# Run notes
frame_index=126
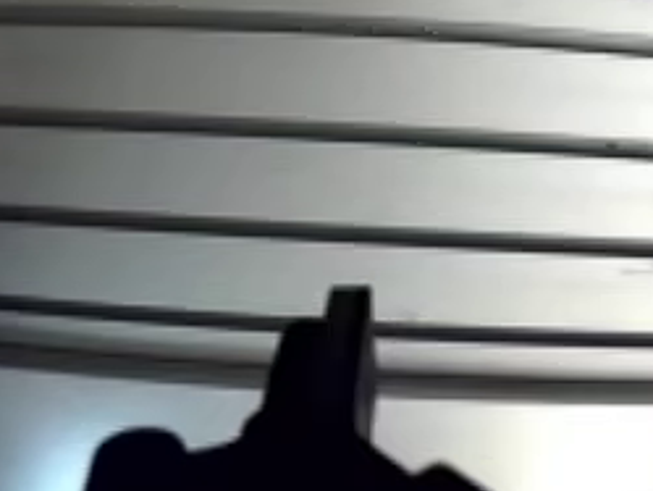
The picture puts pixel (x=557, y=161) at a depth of 47 centimeters.
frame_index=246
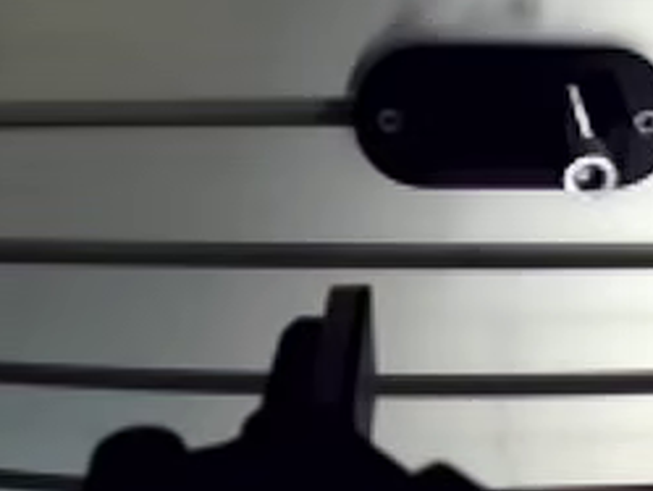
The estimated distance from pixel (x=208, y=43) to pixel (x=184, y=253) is 8 centimeters.
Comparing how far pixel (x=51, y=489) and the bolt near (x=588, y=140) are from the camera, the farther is pixel (x=51, y=489).
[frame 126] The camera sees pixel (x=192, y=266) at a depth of 50 centimeters.
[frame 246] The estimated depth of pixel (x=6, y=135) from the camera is 34 centimeters.
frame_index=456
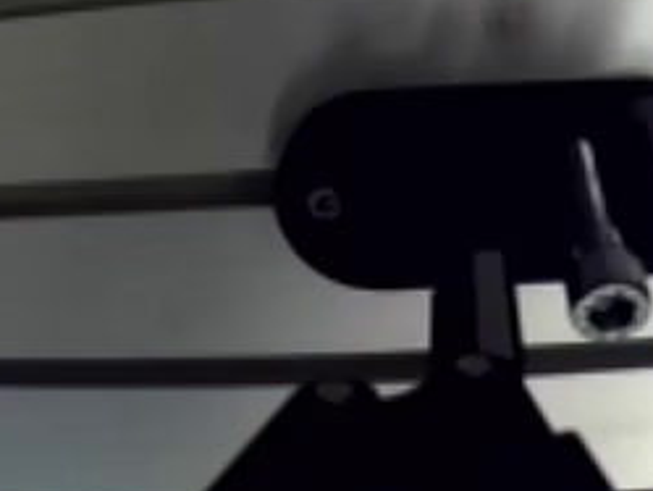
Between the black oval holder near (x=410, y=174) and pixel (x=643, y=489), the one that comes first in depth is the black oval holder near (x=410, y=174).
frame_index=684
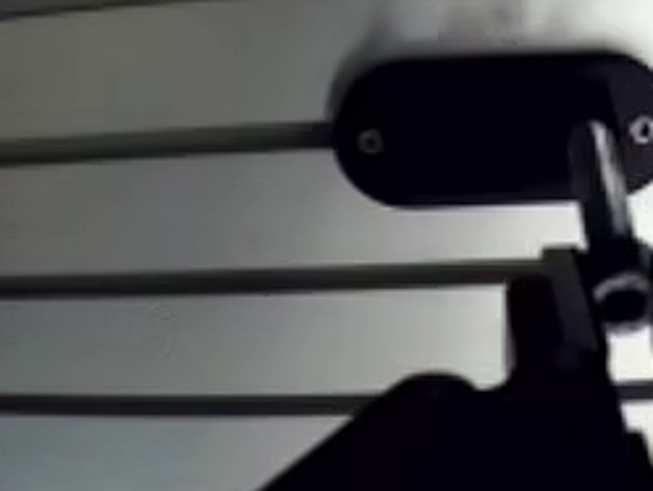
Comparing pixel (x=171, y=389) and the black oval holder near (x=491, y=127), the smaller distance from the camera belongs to the black oval holder near (x=491, y=127).
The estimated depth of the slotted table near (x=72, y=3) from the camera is 31 centimeters.
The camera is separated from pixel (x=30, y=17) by 31 centimeters.
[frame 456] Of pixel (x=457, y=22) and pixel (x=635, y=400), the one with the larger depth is pixel (x=635, y=400).
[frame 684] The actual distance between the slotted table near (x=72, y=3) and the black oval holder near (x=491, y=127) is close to 14 centimeters.
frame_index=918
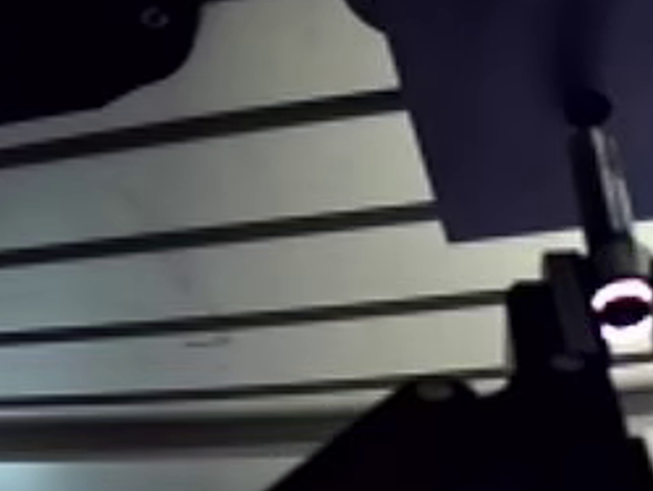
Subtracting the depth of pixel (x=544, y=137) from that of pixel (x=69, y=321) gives 20 centimeters.
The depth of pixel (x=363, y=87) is 30 centimeters.
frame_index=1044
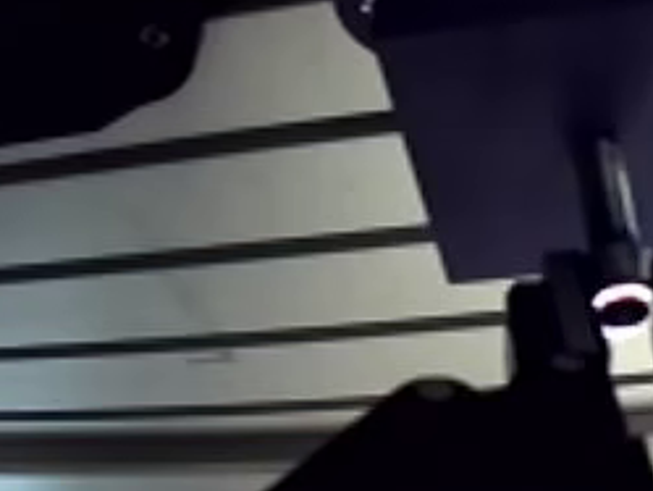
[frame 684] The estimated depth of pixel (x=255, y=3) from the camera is 30 centimeters.
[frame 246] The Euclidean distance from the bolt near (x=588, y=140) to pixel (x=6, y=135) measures 20 centimeters.
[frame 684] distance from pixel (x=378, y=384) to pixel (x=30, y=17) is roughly 17 centimeters
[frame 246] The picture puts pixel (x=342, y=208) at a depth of 34 centimeters.
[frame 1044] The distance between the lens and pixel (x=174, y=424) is 44 centimeters.
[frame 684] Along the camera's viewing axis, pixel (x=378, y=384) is 35 centimeters out.
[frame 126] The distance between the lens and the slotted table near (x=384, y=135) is 47 centimeters.
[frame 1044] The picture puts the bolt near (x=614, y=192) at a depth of 18 centimeters.
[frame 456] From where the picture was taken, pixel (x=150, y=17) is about 22 centimeters away.
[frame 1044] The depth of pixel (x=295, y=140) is 30 centimeters.
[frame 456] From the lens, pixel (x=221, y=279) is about 25 centimeters away.
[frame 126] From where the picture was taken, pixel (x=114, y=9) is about 46 centimeters away.
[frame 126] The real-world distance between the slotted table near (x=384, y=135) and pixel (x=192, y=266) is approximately 11 centimeters.
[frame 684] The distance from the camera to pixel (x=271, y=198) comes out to 32 centimeters.
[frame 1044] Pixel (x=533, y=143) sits 19 centimeters from the camera.
